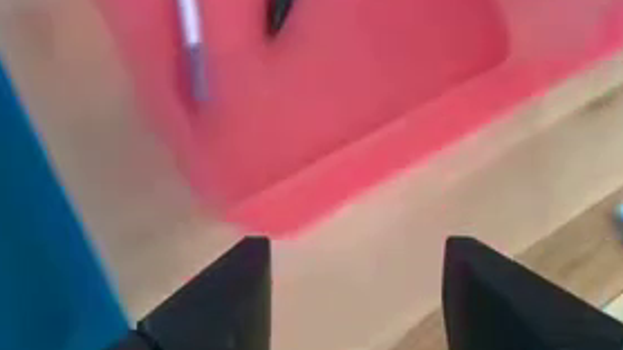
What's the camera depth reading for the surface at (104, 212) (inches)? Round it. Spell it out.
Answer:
Eleven inches
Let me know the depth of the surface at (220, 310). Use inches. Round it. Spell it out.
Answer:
Three inches
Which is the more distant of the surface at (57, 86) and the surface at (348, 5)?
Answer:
The surface at (348, 5)
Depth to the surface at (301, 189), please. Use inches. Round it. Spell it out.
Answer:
Twelve inches
